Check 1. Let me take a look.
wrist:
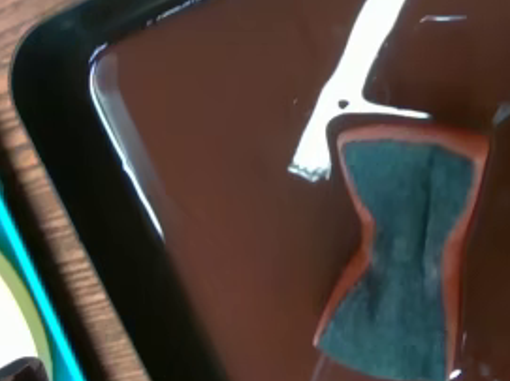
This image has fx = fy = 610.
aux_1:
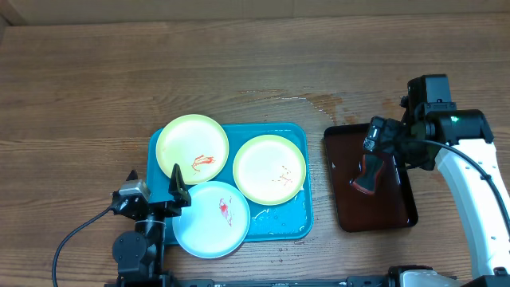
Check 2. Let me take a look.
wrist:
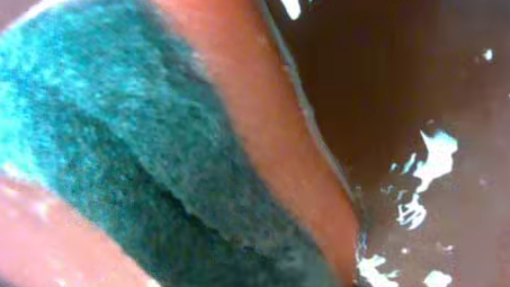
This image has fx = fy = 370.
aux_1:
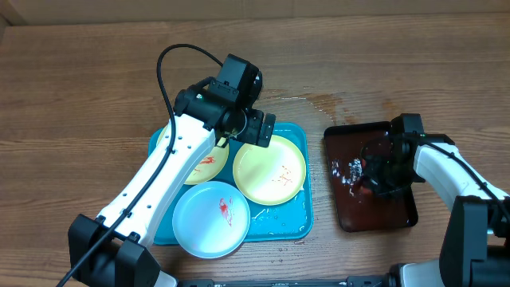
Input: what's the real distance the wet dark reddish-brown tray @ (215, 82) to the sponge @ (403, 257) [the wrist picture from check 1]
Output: About 10.0 centimeters.
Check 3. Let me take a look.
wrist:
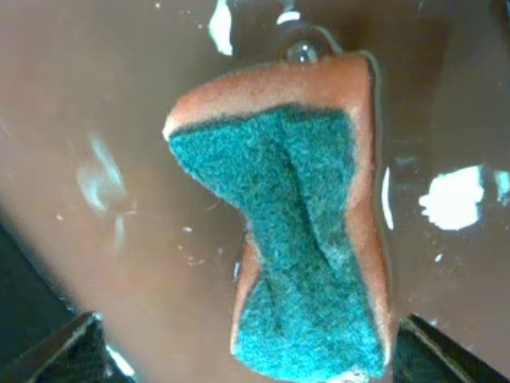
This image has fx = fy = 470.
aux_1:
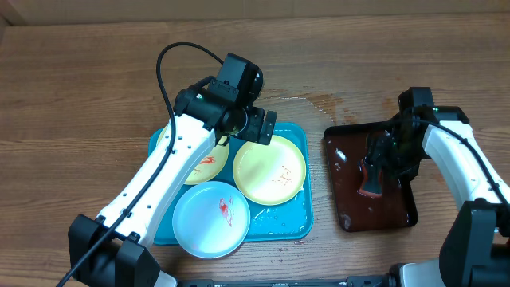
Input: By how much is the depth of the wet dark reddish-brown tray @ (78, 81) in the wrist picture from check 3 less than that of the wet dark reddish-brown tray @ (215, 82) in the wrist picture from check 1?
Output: 10.4 centimeters.
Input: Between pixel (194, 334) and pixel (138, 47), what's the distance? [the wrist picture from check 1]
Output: About 12.1 centimeters.
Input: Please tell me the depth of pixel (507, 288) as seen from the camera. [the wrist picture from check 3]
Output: About 15.5 centimeters.
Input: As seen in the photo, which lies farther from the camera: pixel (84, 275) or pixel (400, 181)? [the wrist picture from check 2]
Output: Pixel (84, 275).
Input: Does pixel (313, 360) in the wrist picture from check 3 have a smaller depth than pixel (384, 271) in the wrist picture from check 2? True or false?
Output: False.
